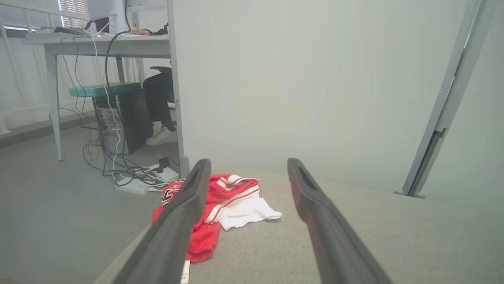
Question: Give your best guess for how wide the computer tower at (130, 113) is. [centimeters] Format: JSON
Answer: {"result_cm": 42.7}

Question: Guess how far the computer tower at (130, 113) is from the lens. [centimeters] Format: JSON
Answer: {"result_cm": 148.3}

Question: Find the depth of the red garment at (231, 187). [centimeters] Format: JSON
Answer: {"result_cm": 40.8}

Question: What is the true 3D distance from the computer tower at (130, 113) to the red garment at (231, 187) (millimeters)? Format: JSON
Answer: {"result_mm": 1446}

